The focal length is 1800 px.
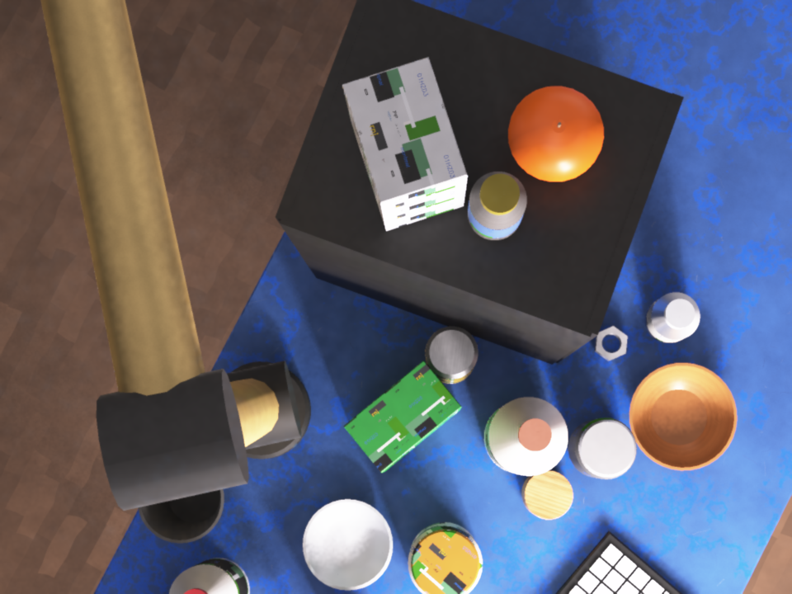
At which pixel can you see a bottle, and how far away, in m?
(497, 205), 1.361 m

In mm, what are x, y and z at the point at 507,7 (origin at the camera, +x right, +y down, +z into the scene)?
(122, -317, 1972)

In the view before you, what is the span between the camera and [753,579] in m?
2.717

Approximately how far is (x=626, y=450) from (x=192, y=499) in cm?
47.0

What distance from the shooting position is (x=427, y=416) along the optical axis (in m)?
1.768

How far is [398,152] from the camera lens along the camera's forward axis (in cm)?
131.6

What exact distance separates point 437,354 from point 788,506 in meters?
1.101

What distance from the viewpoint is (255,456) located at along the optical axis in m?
1.903

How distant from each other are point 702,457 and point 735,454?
0.045 m

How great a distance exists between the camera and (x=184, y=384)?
1195mm

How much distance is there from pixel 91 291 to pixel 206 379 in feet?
5.303

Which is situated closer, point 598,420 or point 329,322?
point 598,420

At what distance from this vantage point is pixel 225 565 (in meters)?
1.858

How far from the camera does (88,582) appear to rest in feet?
8.977

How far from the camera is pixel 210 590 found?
5.785 feet

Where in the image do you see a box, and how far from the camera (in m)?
(407, 143), 1.316 m

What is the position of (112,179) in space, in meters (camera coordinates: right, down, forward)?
(-0.196, -0.081, 1.243)

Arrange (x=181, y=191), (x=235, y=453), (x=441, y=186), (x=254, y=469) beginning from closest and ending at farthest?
1. (x=235, y=453)
2. (x=441, y=186)
3. (x=254, y=469)
4. (x=181, y=191)

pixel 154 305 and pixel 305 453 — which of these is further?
pixel 305 453
